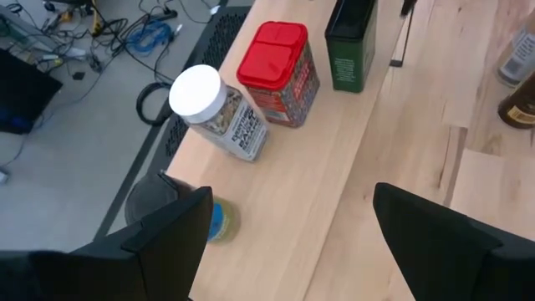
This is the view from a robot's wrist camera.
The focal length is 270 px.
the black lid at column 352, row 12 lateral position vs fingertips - 5.6 centimetres to the right
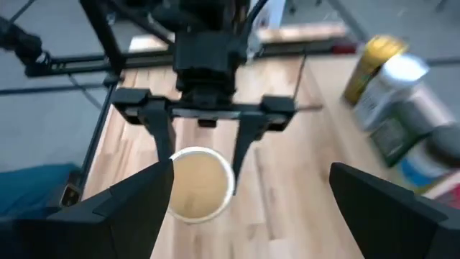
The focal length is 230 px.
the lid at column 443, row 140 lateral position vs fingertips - 20.0 centimetres to the right
